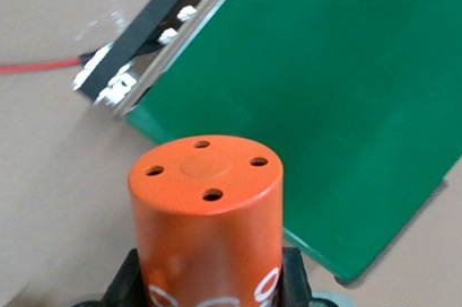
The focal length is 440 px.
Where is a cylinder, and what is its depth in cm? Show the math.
Pixel: (206, 191)
Endpoints: (139, 253), (280, 253)
Size in the image = 280 - 139 = 141 px
True size ≈ 4.1 cm
Depth = focal length · true size / size in the image = 440 · 4.1 / 141 = 12.8 cm
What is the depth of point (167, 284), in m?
0.12
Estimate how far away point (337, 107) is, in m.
0.22
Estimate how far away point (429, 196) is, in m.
0.23
